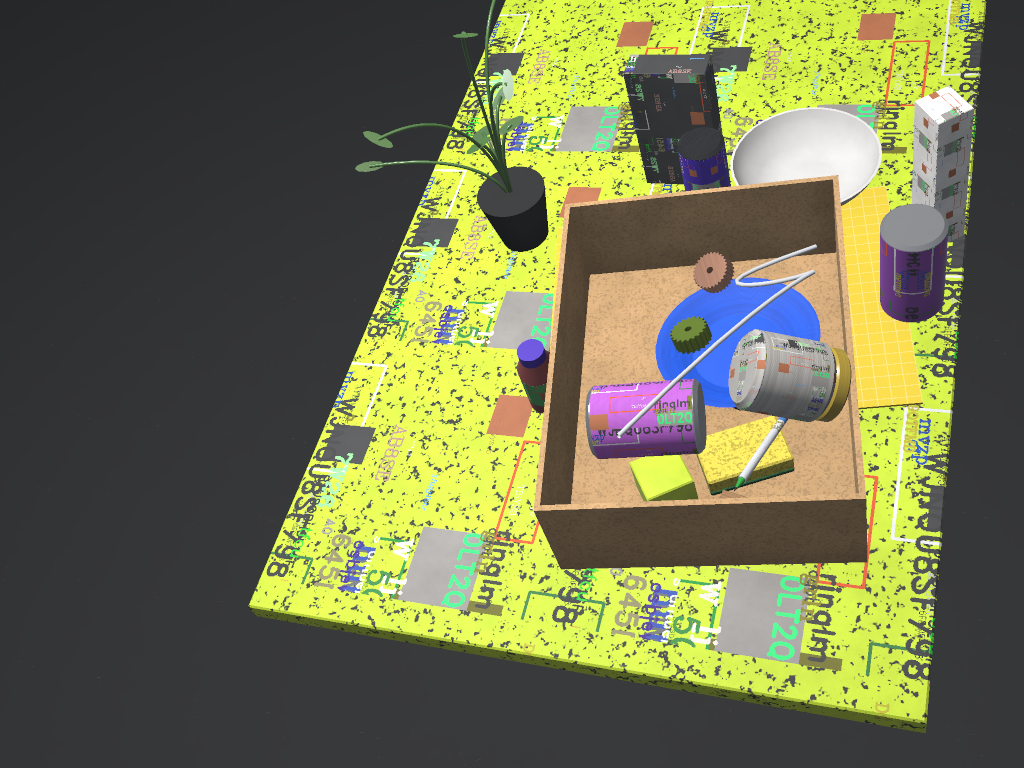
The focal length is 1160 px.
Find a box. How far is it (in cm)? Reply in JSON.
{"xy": [669, 107], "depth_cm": 136.2}
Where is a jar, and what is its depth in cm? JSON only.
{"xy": [789, 377], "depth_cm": 106.4}
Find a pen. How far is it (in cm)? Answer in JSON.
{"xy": [760, 452], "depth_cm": 114.7}
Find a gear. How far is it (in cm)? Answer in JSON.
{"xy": [713, 272], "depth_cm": 128.3}
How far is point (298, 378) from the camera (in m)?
2.646
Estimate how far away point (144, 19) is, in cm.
375.0
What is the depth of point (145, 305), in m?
2.926
